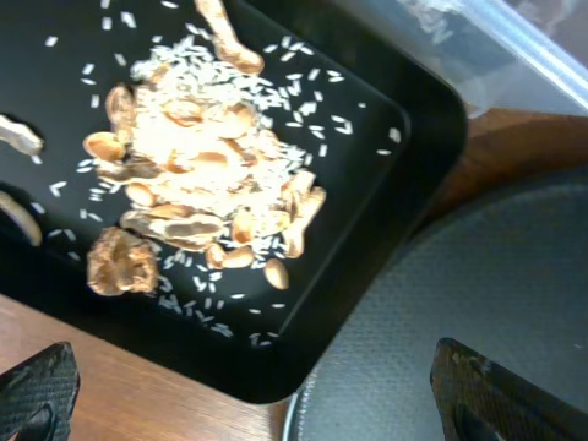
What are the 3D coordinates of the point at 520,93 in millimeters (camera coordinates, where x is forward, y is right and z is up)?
(185, 100, 56)

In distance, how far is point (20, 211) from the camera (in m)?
0.20

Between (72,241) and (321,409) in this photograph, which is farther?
(321,409)

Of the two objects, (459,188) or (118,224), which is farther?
(459,188)

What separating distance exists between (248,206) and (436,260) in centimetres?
12.0

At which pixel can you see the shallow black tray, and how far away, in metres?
[380, 246], 0.210 metres

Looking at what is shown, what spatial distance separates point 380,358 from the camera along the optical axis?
0.26m

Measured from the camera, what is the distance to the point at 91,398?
9.38 inches

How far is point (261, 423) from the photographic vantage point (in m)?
0.26

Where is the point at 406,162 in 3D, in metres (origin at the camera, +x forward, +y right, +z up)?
(0.224, 0.061, 0.032)

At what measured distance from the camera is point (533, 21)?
0.23 m

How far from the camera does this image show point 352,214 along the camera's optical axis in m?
0.23

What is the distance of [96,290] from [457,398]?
17.3 centimetres

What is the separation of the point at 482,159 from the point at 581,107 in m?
0.10

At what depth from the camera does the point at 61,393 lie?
83 millimetres

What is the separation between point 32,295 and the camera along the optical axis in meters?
0.18

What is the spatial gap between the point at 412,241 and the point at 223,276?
0.11m

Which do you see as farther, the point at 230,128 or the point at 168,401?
the point at 168,401
